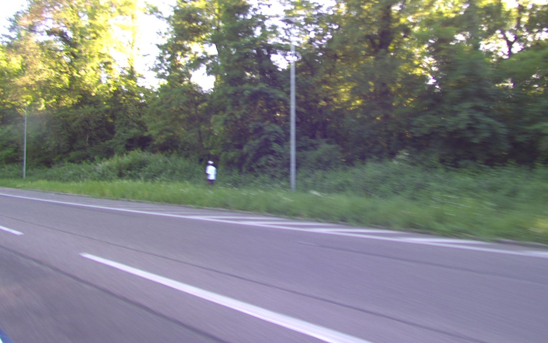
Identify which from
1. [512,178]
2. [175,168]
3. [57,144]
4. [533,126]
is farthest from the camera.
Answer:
[57,144]

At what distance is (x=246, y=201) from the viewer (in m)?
12.9

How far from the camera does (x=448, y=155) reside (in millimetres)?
17524

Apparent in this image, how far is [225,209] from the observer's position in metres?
12.8

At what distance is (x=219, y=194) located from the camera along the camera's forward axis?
45.9ft

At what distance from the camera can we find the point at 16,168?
138ft

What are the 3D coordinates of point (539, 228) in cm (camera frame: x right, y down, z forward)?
(573, 119, 770)

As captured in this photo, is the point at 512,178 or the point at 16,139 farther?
the point at 16,139

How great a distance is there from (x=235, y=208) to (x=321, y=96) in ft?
41.5

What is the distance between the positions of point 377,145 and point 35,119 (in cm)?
3267

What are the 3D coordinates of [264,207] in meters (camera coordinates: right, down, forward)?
(-0.33, 1.19, 12.20)

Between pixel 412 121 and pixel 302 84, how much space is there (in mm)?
7365

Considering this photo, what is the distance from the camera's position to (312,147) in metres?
20.8

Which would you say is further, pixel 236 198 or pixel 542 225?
pixel 236 198

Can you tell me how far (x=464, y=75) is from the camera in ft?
46.9

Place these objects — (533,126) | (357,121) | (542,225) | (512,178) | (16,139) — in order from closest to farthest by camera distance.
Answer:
1. (542,225)
2. (512,178)
3. (533,126)
4. (357,121)
5. (16,139)

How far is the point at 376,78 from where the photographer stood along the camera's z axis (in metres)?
19.9

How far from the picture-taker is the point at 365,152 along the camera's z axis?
20356mm

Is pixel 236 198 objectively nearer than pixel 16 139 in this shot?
Yes

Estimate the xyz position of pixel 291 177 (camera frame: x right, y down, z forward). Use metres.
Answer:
(0.93, 0.34, 19.49)

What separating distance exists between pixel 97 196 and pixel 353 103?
17.1 meters

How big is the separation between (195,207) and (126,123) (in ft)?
85.5

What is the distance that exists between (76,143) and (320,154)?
32.8 meters
